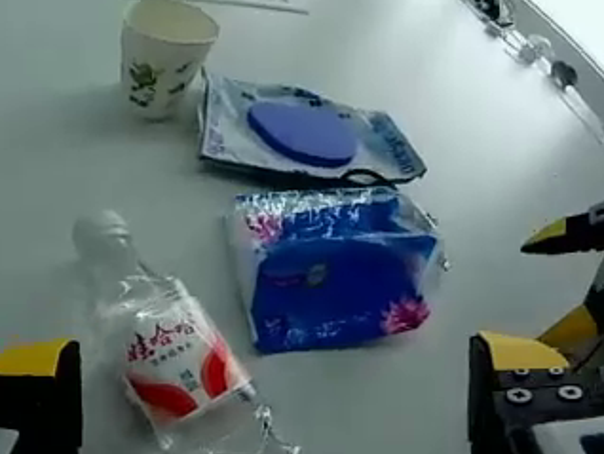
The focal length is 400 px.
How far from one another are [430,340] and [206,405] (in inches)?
7.93

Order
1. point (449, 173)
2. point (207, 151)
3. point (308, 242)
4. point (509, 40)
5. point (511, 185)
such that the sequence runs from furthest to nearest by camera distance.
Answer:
point (509, 40) → point (511, 185) → point (449, 173) → point (207, 151) → point (308, 242)

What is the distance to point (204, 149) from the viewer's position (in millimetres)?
281

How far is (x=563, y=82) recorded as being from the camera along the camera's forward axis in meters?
1.33

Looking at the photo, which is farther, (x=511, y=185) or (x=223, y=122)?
(x=511, y=185)

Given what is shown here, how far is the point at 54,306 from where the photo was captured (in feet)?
0.63

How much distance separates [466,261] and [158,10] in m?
0.36

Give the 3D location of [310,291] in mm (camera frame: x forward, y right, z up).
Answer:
(252, 6, -41)

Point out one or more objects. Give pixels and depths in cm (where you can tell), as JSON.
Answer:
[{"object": "blue pack", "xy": [329, 266], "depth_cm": 25.3}, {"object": "clear bottle", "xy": [173, 361]}]

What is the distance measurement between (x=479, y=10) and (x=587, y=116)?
629mm

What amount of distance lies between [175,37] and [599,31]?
246.9 centimetres

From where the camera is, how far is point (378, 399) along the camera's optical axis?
252 mm

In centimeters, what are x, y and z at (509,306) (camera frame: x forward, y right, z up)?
(36.6, 21.2, -8.7)

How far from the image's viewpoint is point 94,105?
278 mm

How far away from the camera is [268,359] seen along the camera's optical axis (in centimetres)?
23.6

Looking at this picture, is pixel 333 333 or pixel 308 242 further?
pixel 333 333

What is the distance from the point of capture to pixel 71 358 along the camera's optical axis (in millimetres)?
93

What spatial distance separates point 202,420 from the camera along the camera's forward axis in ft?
0.50
